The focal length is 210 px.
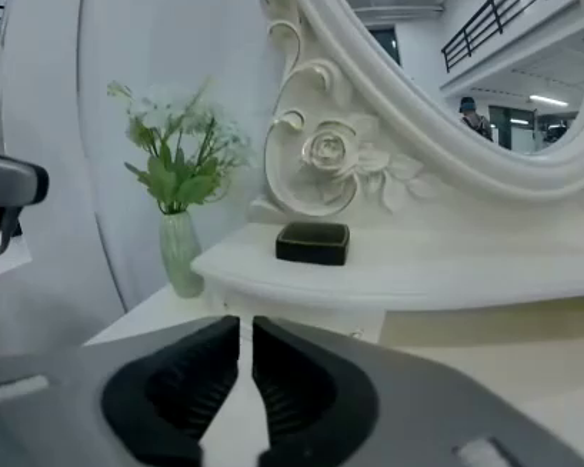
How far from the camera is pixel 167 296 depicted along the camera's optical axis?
0.955 ft

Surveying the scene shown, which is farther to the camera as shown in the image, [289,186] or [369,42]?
[289,186]

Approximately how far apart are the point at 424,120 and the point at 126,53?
2.041ft

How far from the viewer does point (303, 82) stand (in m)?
0.221

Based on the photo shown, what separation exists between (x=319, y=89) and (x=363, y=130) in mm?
70

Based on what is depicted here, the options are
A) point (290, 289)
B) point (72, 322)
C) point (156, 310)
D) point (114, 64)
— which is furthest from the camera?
point (72, 322)

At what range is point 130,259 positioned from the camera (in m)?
0.560

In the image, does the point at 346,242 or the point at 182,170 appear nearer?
the point at 346,242

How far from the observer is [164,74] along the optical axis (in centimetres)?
31.2

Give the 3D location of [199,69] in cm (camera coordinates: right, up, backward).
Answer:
(-15.4, 29.5, -29.4)

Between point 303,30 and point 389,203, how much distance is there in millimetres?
232

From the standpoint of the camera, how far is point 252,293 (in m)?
0.176

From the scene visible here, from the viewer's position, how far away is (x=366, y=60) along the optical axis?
0.621 feet

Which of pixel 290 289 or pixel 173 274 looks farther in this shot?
pixel 173 274

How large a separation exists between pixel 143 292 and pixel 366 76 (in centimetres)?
79.0

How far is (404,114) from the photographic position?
0.672ft

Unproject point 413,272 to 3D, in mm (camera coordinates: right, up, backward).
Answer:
(102, -33, -177)

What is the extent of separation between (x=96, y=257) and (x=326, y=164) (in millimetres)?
787

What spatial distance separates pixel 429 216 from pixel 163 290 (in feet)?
1.275

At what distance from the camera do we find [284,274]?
7.24 inches

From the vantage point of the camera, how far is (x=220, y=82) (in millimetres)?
296

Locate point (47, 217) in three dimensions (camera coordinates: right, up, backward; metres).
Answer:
(-0.709, 0.026, -0.384)

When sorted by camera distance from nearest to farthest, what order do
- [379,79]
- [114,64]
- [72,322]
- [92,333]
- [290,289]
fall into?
[290,289]
[379,79]
[114,64]
[72,322]
[92,333]
